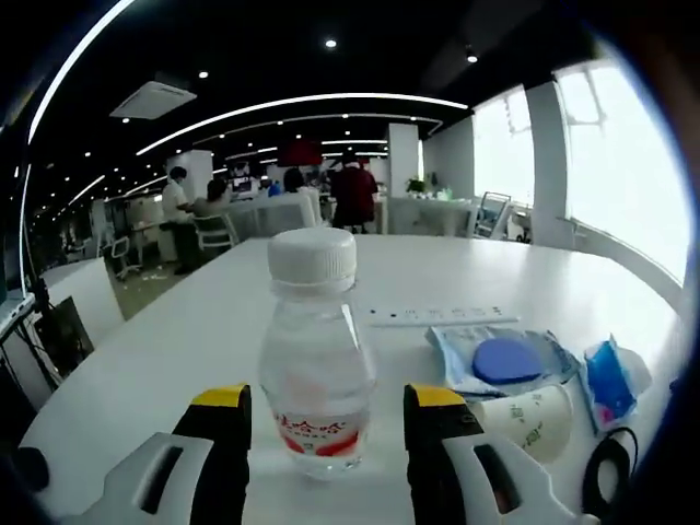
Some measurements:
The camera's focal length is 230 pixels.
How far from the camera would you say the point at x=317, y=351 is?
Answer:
Looks like 8.2 centimeters.
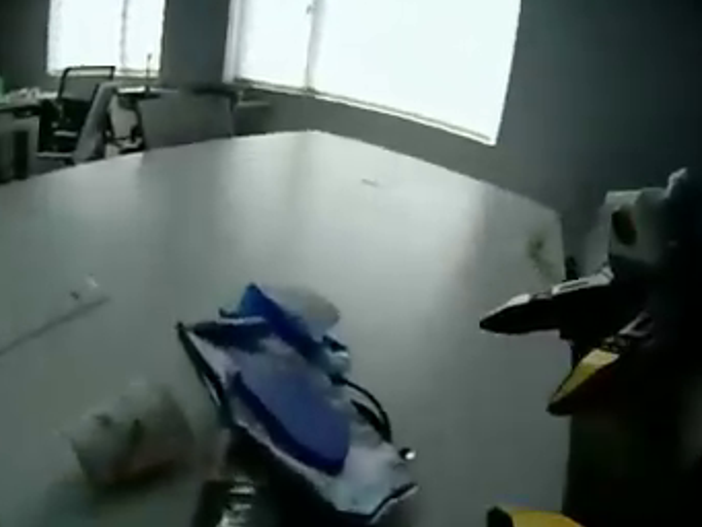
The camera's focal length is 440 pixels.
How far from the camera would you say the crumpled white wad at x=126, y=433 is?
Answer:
Looks like 26.6 centimeters.
